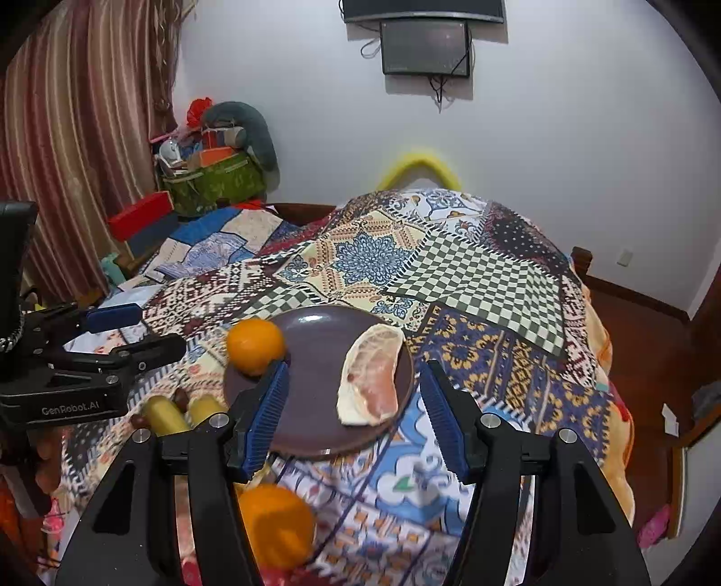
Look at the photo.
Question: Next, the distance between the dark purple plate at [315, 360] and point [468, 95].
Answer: About 1282 millimetres.

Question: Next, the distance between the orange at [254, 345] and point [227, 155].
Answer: About 1499 millimetres.

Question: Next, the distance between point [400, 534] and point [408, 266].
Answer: About 375 millimetres.

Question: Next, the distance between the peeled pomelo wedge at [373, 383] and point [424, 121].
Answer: About 1284 millimetres.

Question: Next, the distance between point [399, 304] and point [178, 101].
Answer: About 2200 millimetres.

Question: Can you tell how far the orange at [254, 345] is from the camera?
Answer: Approximately 259 millimetres.

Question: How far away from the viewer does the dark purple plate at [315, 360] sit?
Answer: 293 millimetres.

